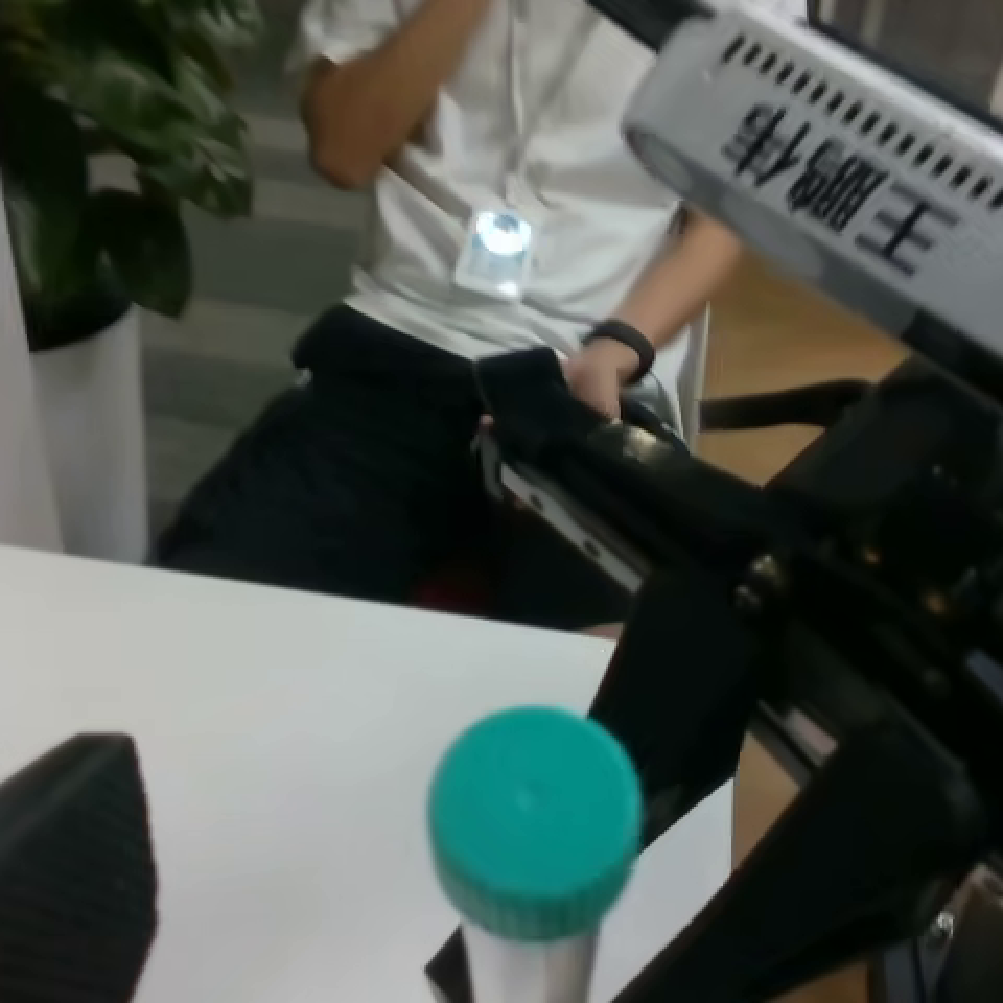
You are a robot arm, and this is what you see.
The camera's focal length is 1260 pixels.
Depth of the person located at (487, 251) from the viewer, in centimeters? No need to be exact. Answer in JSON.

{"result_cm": 100}

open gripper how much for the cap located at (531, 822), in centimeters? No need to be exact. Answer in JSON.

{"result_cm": 2}

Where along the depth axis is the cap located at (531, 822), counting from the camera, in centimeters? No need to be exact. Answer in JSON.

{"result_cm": 12}

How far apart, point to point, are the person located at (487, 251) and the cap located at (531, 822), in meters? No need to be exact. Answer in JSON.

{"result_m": 0.91}

